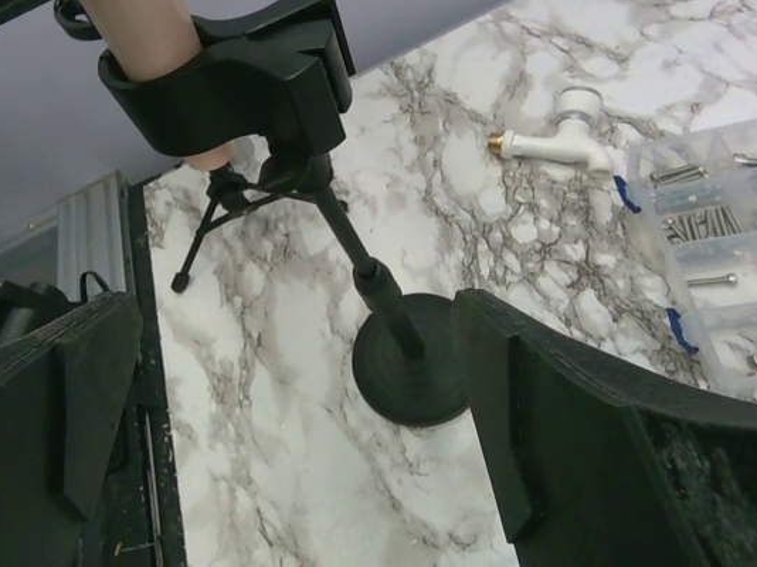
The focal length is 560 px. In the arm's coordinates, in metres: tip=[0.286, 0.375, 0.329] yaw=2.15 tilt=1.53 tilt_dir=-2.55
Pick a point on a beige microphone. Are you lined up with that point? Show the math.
Beige microphone: pixel (138, 10)
Spot straight below the gripper: (452, 517)
Gap right in the image ≈ -0.041 m
Gap up in the image ≈ 0.096 m
Image right, in the arm's axes = (cos(yaw), sin(yaw)) = (cos(2.15), sin(2.15)) = (-0.547, 0.837)
Image up, in the arm's axes = (-sin(yaw), cos(yaw)) = (-0.837, -0.547)
Move = gap right × image right + gap up × image up = -0.041 × (-0.547, 0.837) + 0.096 × (-0.837, -0.547) = (-0.058, -0.087) m
Target = tip + move = (0.286, 0.375) + (-0.058, -0.087) = (0.228, 0.288) m
Length of the move = √((-0.058)² + (-0.087)²) = 0.105 m
Lined up (within 0.02 m)? 0.105 ≥ 0.02, so no
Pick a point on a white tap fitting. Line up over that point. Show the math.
White tap fitting: pixel (579, 105)
Spot straight below the gripper: (452, 517)
Gap right in the image ≈ 0.170 m
Gap up in the image ≈ 0.314 m
Image right, in the arm's axes = (cos(yaw), sin(yaw)) = (cos(2.15), sin(2.15)) = (-0.547, 0.837)
Image up, in the arm's axes = (-sin(yaw), cos(yaw)) = (-0.837, -0.547)
Move = gap right × image right + gap up × image up = 0.170 × (-0.547, 0.837) + 0.314 × (-0.837, -0.547) = (-0.356, -0.029) m
Target = tip + move = (0.286, 0.375) + (-0.356, -0.029) = (-0.070, 0.346) m
Length of the move = √((-0.356)² + (-0.029)²) = 0.357 m
Lined up before moving (within 0.02 m)? 0.357 ≥ 0.02, so no
